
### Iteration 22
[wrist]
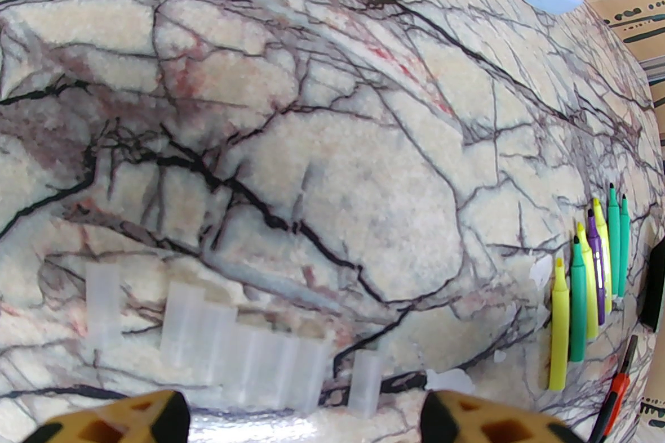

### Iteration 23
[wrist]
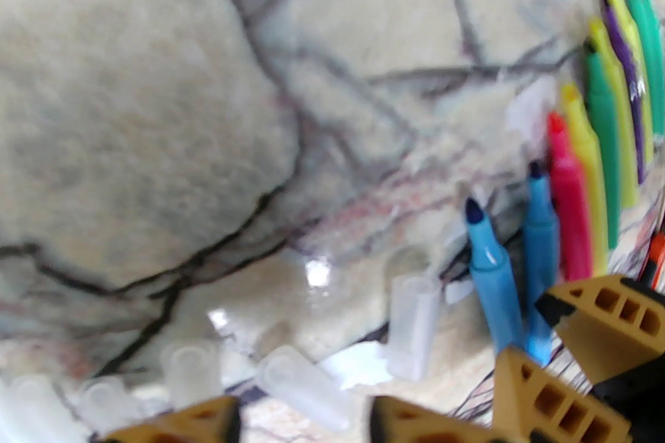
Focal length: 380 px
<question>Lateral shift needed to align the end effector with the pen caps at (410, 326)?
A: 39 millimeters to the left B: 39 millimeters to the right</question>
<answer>B</answer>
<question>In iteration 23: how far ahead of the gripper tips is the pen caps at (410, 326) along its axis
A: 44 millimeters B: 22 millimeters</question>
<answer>B</answer>
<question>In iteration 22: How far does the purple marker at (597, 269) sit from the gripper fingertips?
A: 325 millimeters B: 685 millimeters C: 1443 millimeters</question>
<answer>A</answer>
